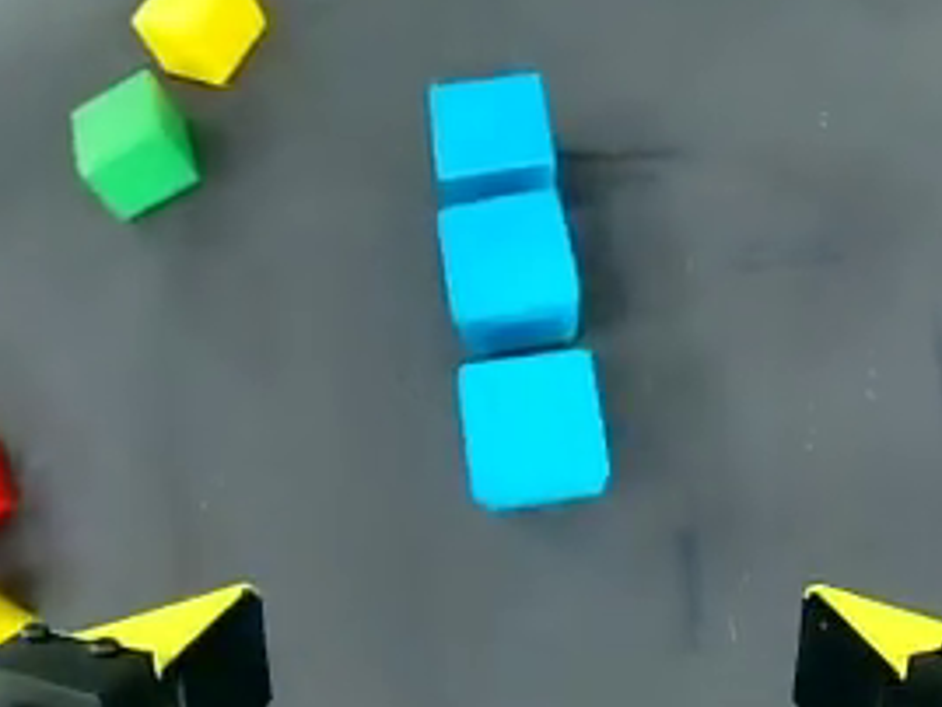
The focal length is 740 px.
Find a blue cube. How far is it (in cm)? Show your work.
Location: (530, 418)
Edges: (523, 359), (544, 505)
Apparent span = √((544 − 523)² + (505 − 359)²) = 148 px
Physical span ≈ 3.2 cm
Depth = focal length × physical span ÷ apparent span = 740 × 3.2 ÷ 148 = 16.0 cm
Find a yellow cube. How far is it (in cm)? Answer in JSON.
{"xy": [197, 22], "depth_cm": 20.5}
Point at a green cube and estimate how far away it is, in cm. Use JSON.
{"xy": [134, 145], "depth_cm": 18.9}
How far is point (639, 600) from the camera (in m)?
0.174
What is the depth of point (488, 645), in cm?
17.1
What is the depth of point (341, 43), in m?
0.234
